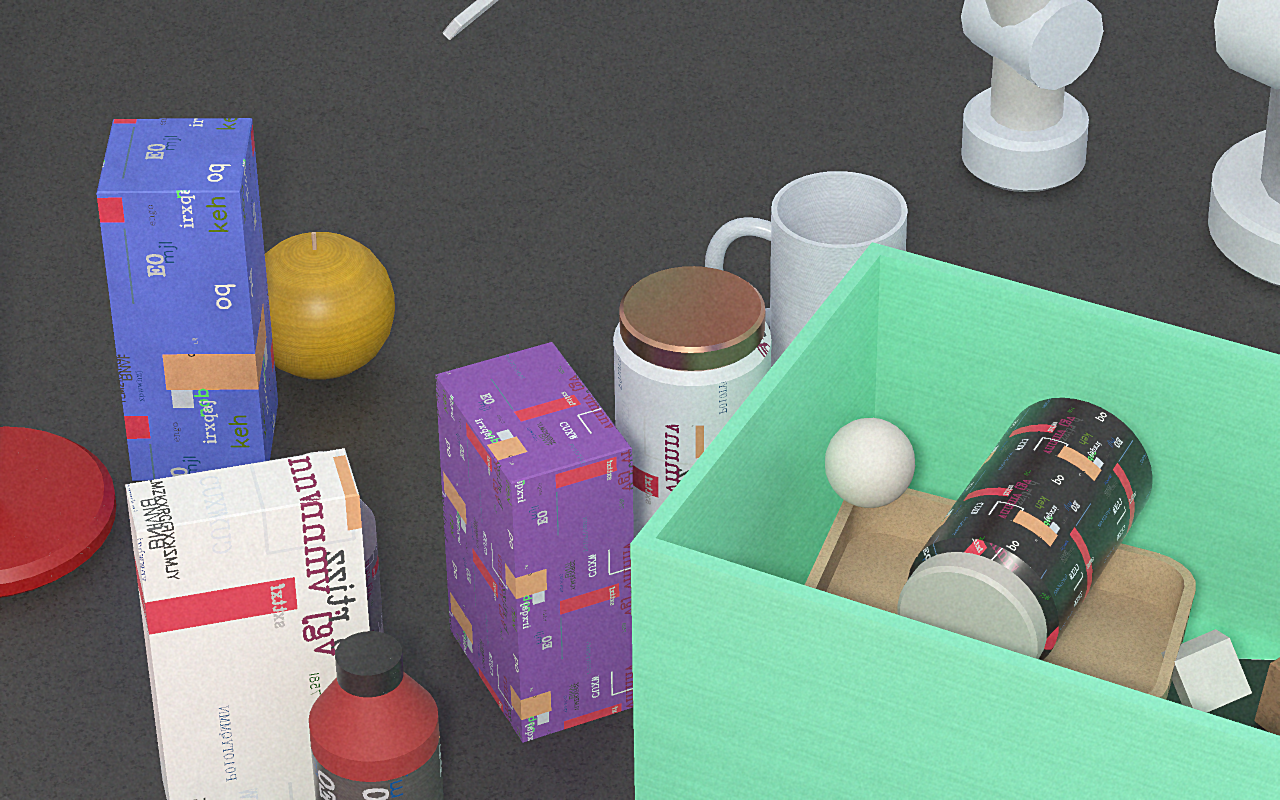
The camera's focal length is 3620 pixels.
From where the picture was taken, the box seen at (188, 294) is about 1.84 metres away.
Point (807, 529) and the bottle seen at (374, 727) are 0.28 metres apart.
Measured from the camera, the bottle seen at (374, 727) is 1.61 metres away.
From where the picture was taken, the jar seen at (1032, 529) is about 1.63 metres away.
